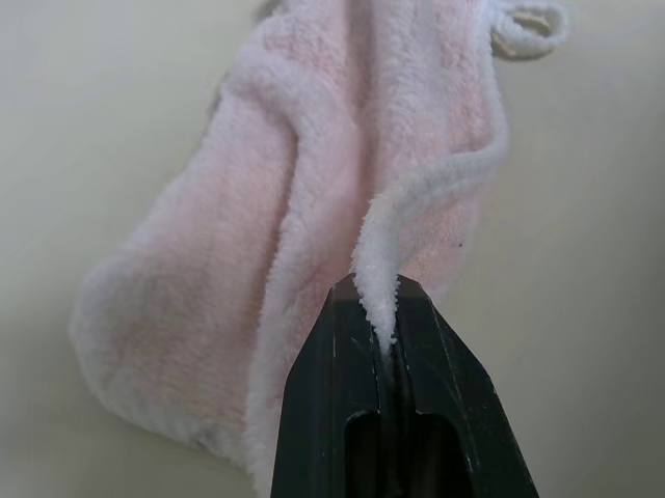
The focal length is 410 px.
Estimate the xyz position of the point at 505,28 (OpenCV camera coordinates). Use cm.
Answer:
(7.5, -9.7, 17.6)

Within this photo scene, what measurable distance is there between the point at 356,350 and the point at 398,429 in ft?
0.043

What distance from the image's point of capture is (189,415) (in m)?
0.099

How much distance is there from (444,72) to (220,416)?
13.2 cm

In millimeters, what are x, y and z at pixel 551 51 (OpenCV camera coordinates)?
(97, -89, 180)

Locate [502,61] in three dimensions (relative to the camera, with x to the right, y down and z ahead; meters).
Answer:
(0.073, -0.081, 0.173)

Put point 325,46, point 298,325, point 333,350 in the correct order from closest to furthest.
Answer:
point 333,350 → point 298,325 → point 325,46

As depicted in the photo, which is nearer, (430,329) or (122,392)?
(430,329)

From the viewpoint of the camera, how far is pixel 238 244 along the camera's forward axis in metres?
0.116

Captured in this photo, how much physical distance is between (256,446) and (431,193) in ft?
0.244

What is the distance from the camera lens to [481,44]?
156 millimetres

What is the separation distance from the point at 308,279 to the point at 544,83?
0.141m

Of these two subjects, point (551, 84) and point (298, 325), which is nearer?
point (298, 325)

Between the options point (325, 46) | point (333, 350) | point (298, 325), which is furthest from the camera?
point (325, 46)

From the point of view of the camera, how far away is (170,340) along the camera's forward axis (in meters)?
0.105

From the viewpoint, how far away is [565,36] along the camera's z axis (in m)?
0.184

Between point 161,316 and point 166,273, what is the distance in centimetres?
1.2

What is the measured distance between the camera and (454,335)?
0.221 ft

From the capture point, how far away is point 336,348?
0.064m

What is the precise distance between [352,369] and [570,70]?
180 mm

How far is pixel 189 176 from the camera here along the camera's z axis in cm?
12.8

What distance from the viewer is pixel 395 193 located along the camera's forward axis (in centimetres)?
9.1

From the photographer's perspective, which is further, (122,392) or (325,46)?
(325,46)
